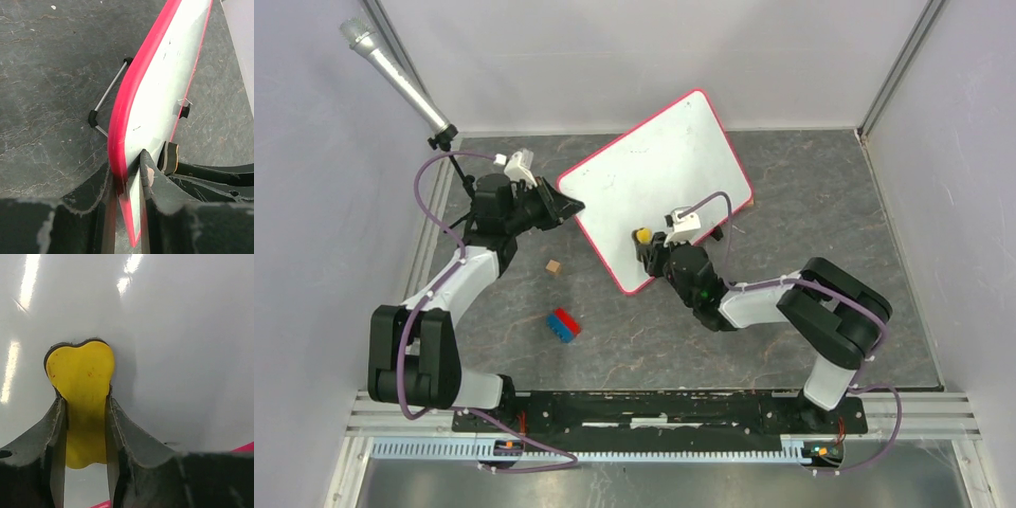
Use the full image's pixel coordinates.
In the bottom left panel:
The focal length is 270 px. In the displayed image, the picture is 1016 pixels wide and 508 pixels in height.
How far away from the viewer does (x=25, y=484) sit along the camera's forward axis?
0.156 feet

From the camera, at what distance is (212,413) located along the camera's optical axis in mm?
174

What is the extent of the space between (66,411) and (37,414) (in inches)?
1.65

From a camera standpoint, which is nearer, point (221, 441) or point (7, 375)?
point (7, 375)

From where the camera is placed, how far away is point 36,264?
142 mm

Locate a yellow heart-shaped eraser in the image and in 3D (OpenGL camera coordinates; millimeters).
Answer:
[80, 369], at (-25, 6, -137)

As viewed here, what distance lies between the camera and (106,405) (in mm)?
136

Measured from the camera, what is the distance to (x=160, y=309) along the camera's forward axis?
0.155m

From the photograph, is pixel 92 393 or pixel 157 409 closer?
pixel 92 393

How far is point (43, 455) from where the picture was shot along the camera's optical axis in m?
0.070

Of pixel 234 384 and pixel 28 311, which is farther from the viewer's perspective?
pixel 234 384

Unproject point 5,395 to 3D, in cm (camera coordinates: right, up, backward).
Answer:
(-7.6, -0.9, -15.9)

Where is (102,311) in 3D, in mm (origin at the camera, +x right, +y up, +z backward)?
(-15, 40, -152)

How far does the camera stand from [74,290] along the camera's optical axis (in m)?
0.148

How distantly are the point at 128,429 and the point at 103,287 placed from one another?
88 mm

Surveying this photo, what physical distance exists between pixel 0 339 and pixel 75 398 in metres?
0.060

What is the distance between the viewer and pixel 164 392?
0.550 feet
